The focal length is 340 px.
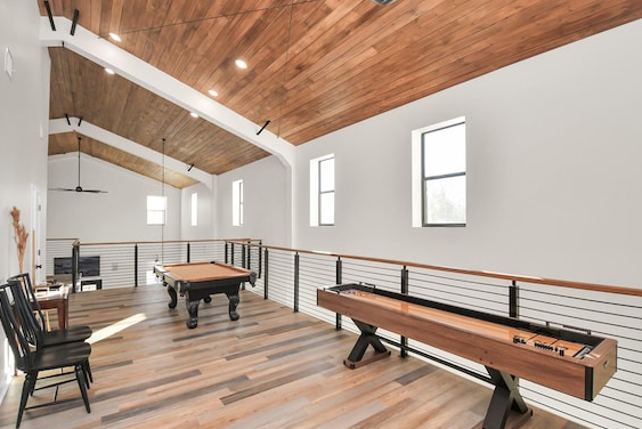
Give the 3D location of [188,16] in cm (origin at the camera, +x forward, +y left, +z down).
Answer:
(425, 159, -239)

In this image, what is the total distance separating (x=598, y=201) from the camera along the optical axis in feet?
9.27

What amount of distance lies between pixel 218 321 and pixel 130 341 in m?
1.07

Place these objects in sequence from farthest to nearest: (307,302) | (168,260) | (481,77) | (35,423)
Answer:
(168,260) → (307,302) → (481,77) → (35,423)

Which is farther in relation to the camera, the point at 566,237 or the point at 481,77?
the point at 481,77

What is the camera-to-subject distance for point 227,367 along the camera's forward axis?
3178 millimetres

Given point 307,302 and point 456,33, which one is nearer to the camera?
point 456,33

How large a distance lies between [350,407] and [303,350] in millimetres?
1149

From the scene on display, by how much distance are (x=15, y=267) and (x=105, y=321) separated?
151cm

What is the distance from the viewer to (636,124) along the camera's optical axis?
262cm

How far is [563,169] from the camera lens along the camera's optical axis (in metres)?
3.05

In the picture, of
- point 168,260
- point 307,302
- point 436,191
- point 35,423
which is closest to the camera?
point 35,423

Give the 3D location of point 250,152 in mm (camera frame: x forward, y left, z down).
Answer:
(8333, 1697, -1499)

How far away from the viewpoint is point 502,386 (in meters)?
2.18

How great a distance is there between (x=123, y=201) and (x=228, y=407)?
1252 centimetres

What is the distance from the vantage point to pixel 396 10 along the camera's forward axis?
3329 millimetres

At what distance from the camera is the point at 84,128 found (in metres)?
9.16

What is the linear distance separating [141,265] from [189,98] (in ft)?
31.1

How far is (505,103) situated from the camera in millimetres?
3493

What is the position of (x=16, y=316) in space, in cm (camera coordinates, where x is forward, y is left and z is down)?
(281, 244, 82)

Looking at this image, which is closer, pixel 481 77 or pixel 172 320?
pixel 481 77

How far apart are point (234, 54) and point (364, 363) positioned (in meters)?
4.25

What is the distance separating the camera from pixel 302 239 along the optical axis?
6.93 m
